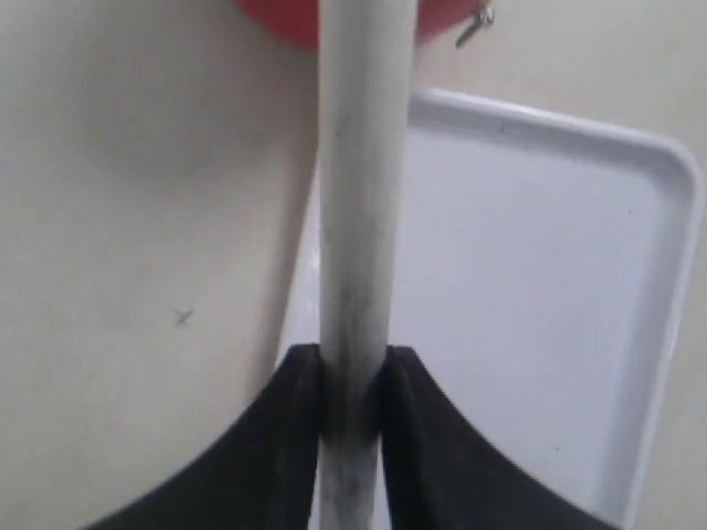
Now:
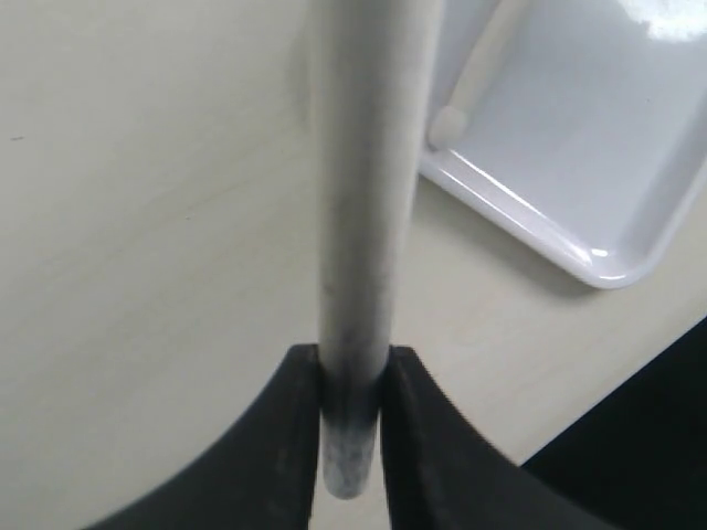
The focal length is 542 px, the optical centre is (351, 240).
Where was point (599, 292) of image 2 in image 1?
out of view
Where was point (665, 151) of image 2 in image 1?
[593, 484]
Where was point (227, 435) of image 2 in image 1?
on the gripper
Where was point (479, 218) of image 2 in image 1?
out of view
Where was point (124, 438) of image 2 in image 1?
out of view
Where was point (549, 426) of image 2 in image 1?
out of view
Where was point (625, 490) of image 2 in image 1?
out of view
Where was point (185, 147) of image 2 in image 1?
out of view
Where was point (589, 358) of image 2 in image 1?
out of view
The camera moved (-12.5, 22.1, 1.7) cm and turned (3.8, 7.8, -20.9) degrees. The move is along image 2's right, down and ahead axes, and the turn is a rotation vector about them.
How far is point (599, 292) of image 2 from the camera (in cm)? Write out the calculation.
Match in image 1: out of view, so can't triangulate
Depth ≈ 27.3 cm
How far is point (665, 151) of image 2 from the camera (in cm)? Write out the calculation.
Match in image 1: (593, 484)
Lens distortion: small
Corrected for the turn = (593, 484) rotated by (-3.8, -7.8, 20.9) degrees = (411, 575)
Parallax in y = 575 - 151 = 424 px
Pixels from centre = 575 - 240 = 335 px
Depth = (focal length * move down - pixels from centre * move ahead) / parallax = (542 * 22.1 - 335 * 1.7) / 424 = (11978.2 - 569.5) / 424 = 11408.7 / 424 = 26.9 cm
